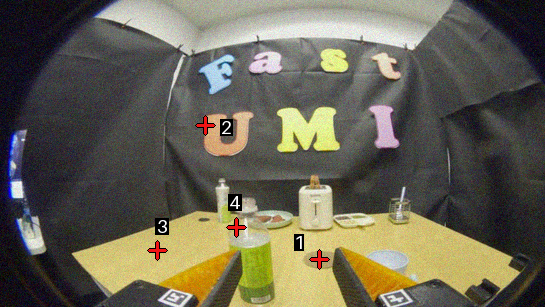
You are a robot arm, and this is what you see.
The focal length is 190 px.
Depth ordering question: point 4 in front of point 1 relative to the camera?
Yes.

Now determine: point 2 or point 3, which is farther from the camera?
point 2

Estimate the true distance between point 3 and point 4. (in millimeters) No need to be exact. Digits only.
364

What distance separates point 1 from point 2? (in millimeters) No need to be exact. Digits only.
983

